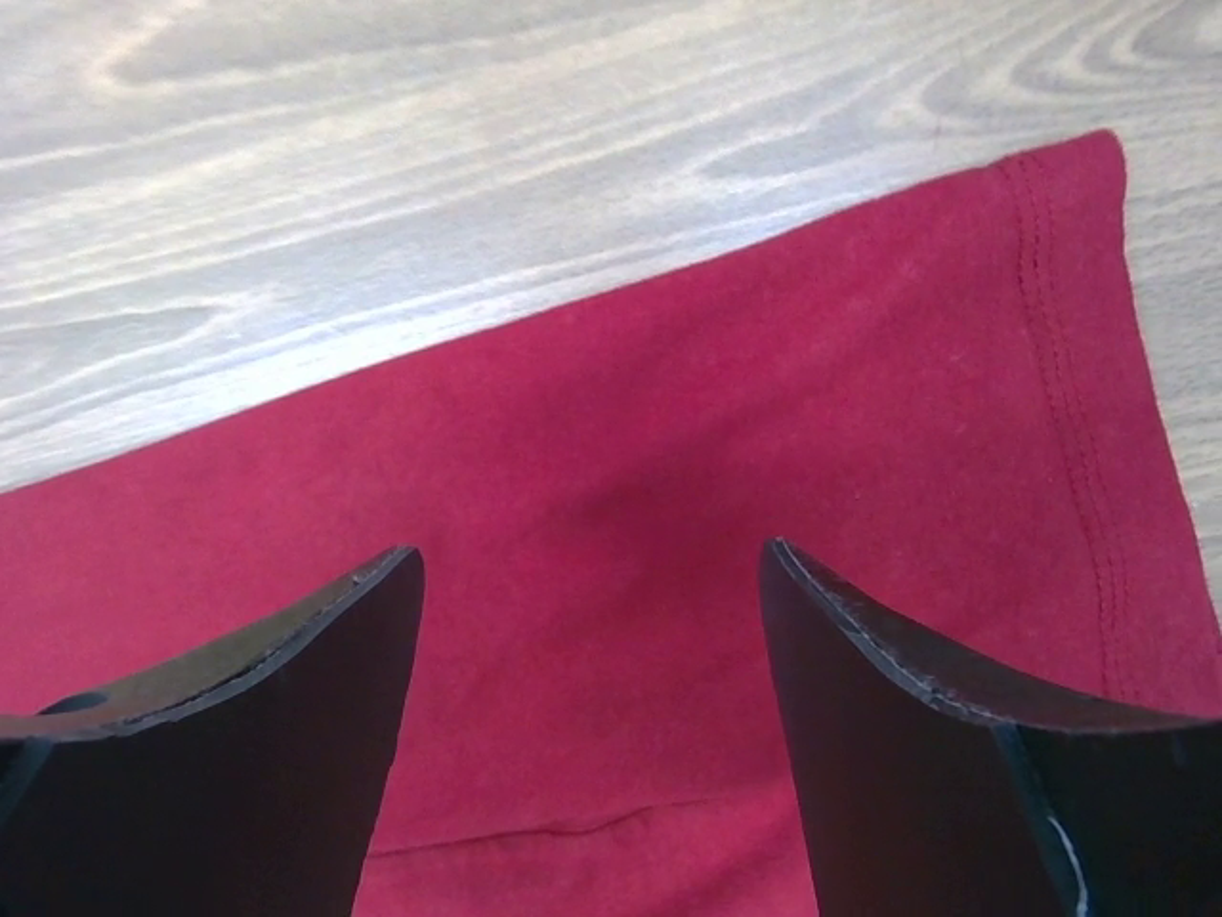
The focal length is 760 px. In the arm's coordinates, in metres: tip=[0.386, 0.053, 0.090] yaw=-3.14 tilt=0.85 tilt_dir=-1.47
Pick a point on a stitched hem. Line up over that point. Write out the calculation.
Stitched hem: at (1070, 383)
Where the gripper would land: (621, 528)
Error right in the picture: about 0.114 m
Error up in the picture: about 0.037 m
Picture right, in the arm's axes = (cos(yaw), sin(yaw)) = (cos(-3.14), sin(-3.14)) = (-1.000, -0.002)
Picture up, in the arm's axes = (-sin(yaw), cos(yaw)) = (0.002, -1.000)
Move = error right * picture right + error up * picture up = 0.114 * (-1.000, -0.002) + 0.037 * (0.002, -1.000) = (-0.114, -0.037) m
Goal = tip + move = (0.386, 0.053) + (-0.114, -0.037) = (0.272, 0.016) m
Length of the move = sqrt((-0.114)^2 + (-0.037)^2) = 0.120 m
Lined up before moving (within 0.02 m)? 0.120 >= 0.02, so no
